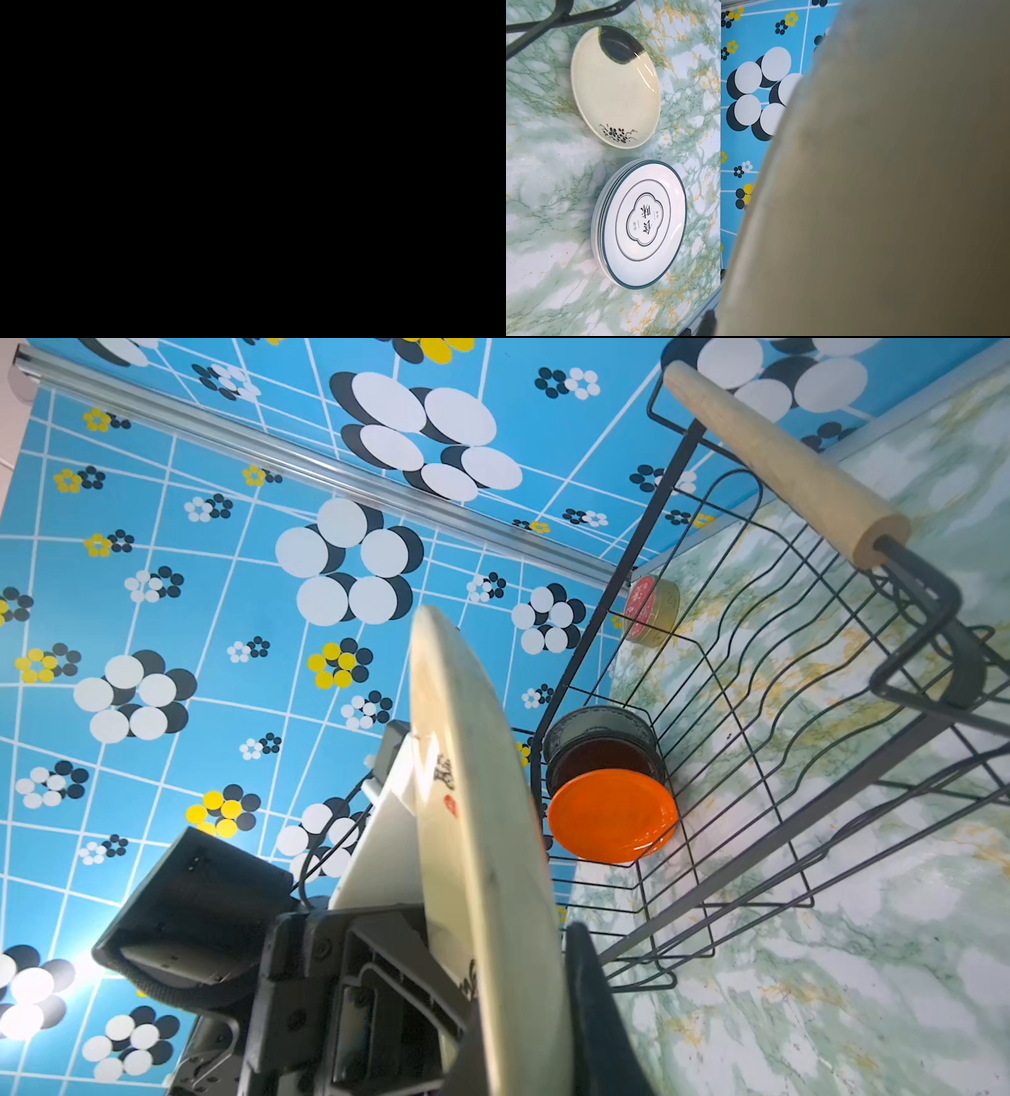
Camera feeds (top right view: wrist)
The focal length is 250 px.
Looking at the image, is the black sprig seen at column 618, row 133 situated on the gripper's left or right? Answer in a sentence.
Relative to my fingers, the black sprig seen at column 618, row 133 is on my left.
Tell me the along-axis distance from the gripper's tips to the black sprig seen at column 618, row 133. Use centimeters. Answer in a sentence.
The gripper's remaining advance to be level with the black sprig seen at column 618, row 133 is 29.0 centimeters.
